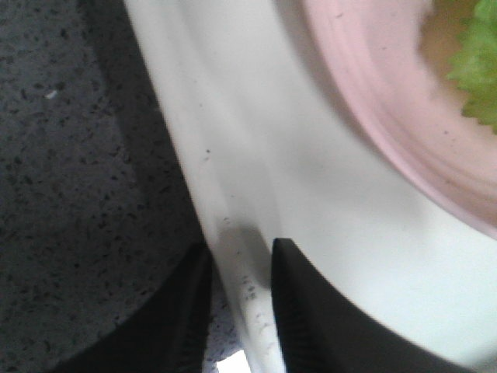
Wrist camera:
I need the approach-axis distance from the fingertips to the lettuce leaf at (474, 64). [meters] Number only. 0.022
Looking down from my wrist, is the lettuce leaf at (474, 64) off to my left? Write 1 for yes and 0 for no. 0
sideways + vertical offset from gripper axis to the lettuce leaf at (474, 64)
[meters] right 0.073 and up 0.059
